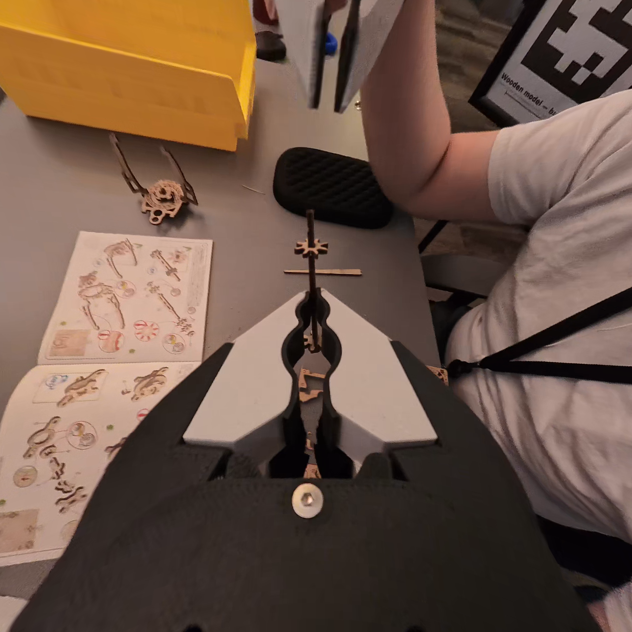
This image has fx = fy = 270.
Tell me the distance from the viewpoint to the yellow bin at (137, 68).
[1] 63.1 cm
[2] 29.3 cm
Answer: [2]
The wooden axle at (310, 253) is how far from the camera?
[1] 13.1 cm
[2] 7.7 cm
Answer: [1]
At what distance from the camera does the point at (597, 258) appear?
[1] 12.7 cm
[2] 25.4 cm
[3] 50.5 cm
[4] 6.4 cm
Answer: [2]
